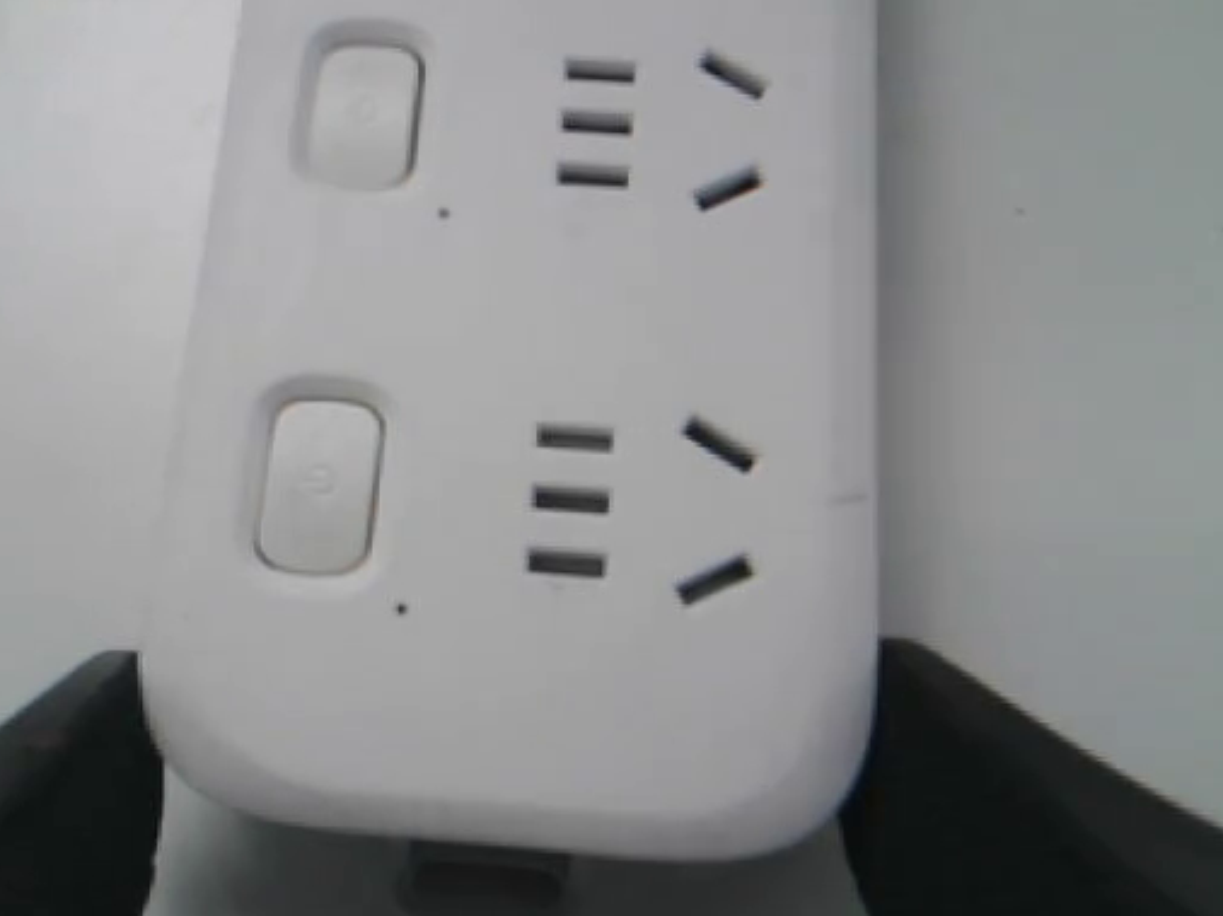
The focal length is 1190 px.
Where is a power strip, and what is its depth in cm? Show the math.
Position in the image: (516, 552)
Edge pixels: (184, 397), (871, 397)
Span in pixels = 871 - 184 = 687 px
Actual span ≈ 6.3 cm
Distance = focal length · actual span / span in pixels = 1190 · 6.3 / 687 = 10.9 cm
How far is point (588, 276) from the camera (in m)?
0.112
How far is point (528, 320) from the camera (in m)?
0.111
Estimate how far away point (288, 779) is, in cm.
10.1
